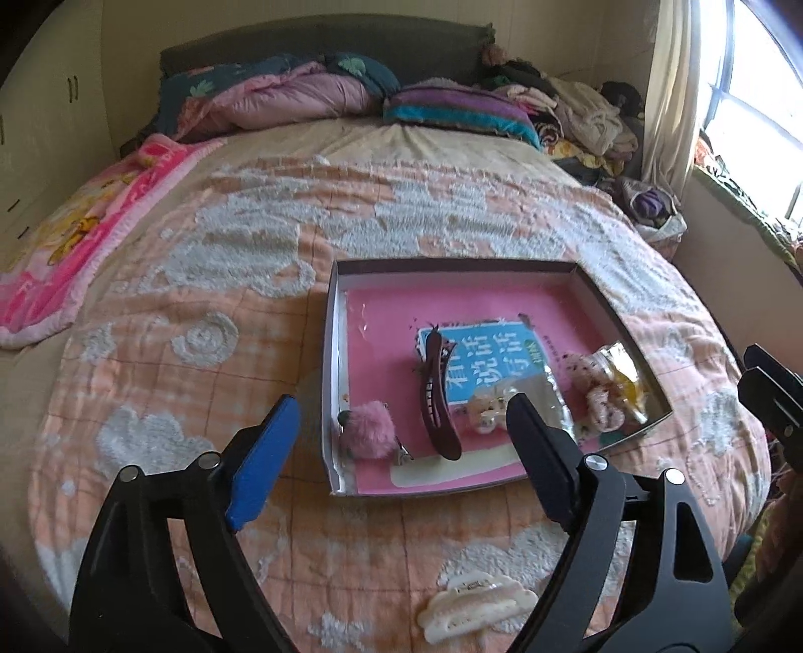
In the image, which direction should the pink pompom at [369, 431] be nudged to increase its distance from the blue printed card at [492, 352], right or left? left
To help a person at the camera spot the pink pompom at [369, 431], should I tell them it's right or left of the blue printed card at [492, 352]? left
